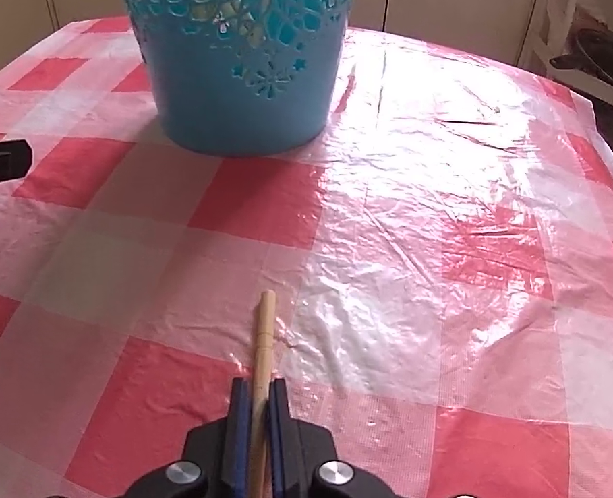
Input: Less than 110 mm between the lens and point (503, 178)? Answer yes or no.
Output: No
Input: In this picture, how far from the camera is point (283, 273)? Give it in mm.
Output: 162
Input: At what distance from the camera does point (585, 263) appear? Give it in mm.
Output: 177
